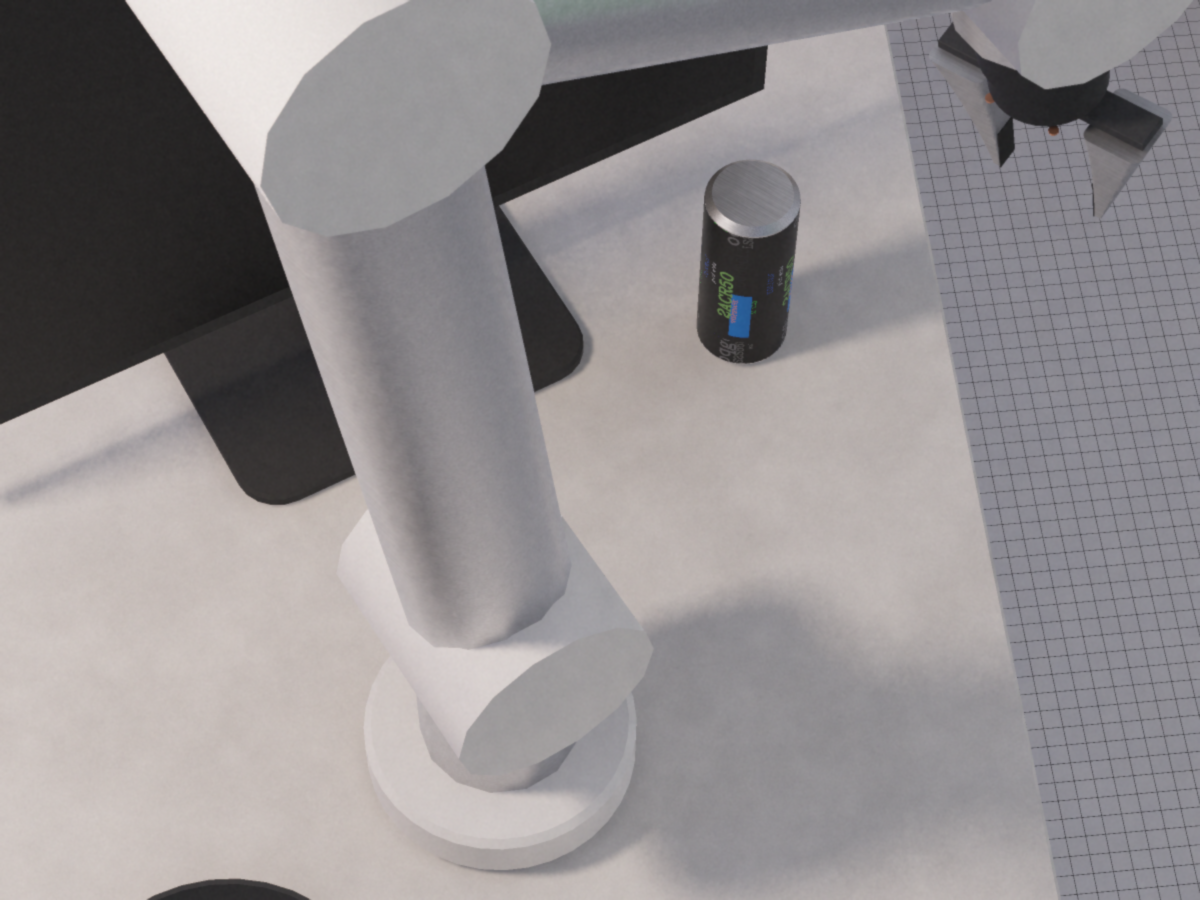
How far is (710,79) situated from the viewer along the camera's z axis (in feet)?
5.285

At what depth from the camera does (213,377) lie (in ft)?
5.298

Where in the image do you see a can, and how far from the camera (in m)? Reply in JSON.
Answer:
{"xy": [747, 260], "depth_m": 1.540}

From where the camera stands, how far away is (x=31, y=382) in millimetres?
1506

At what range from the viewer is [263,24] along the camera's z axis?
0.881m

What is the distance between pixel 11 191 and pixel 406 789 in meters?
0.366

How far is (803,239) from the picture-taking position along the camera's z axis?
168.1cm

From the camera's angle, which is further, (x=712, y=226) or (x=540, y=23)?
(x=712, y=226)

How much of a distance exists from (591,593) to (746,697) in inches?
8.71

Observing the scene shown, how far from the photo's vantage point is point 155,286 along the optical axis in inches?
58.89

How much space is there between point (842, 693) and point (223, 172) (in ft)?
1.425

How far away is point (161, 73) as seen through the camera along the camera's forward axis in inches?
53.72

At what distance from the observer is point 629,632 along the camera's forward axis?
132.9cm

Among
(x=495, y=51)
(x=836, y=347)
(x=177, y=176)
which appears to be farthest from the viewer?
(x=836, y=347)

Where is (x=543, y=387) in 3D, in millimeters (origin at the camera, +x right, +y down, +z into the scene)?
(-33, -36, 1621)

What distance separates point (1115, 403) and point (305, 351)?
1123 mm

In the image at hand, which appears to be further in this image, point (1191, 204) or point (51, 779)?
point (1191, 204)

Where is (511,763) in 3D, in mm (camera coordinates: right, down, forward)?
(-43, 153, 1368)
